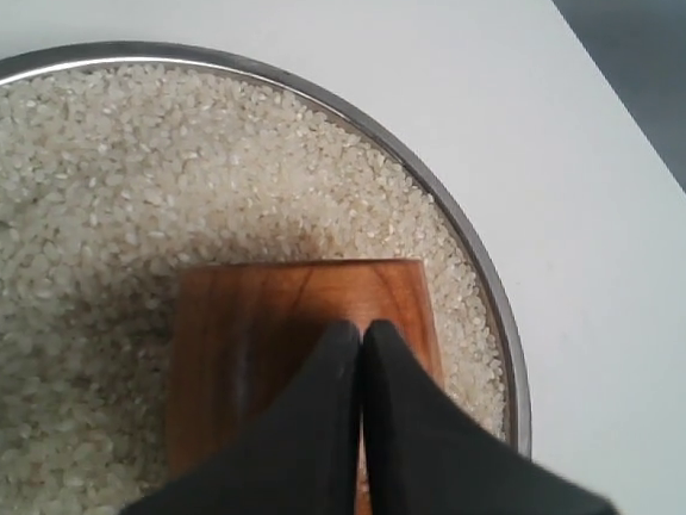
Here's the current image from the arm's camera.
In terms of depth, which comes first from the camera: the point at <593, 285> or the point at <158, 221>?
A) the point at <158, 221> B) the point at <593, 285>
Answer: A
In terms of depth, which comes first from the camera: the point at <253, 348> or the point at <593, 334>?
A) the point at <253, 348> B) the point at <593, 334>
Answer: A
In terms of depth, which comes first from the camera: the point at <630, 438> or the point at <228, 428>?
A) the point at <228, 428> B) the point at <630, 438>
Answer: A
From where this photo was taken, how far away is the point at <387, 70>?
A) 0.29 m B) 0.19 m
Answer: A
